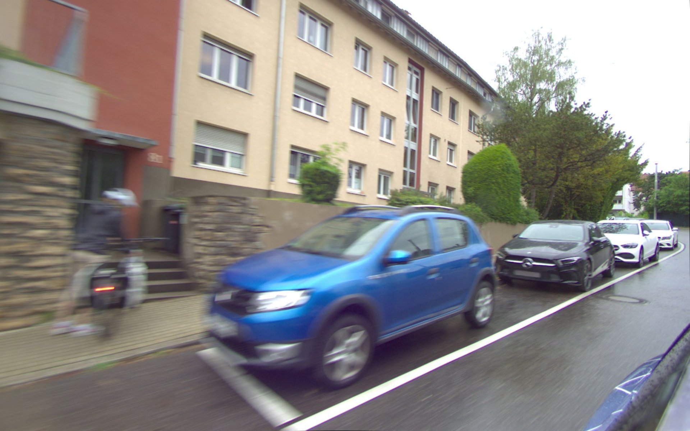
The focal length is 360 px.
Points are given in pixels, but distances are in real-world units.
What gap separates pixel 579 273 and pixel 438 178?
14.8m

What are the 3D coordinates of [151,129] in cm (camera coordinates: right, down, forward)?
(-469, -195, 887)

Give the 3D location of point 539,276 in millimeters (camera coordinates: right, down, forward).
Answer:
(4052, 1272, 7273)

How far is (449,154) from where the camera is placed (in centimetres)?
2286

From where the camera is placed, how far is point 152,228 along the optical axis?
8.20 metres

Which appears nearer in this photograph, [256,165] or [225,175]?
[225,175]

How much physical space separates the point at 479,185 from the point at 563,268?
539 centimetres

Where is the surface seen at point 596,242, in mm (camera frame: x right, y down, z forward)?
(5593, 653, 7779)

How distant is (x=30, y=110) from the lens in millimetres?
4244

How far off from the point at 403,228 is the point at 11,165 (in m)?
4.64

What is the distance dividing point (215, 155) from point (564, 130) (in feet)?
41.5

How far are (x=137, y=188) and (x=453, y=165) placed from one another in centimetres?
1876

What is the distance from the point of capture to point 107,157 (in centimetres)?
843

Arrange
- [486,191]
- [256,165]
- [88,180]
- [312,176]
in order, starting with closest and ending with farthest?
[312,176] < [88,180] < [486,191] < [256,165]

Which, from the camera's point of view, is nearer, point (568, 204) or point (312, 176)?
point (312, 176)

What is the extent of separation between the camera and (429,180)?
2101 cm

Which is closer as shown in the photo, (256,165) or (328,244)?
(328,244)

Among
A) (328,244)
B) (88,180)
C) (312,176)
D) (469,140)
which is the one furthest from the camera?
(469,140)

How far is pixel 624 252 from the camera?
10967 millimetres

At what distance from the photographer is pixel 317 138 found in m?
14.7

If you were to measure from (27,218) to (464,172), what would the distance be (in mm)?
11911

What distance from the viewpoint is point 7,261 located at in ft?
13.6

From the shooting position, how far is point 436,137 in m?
22.0
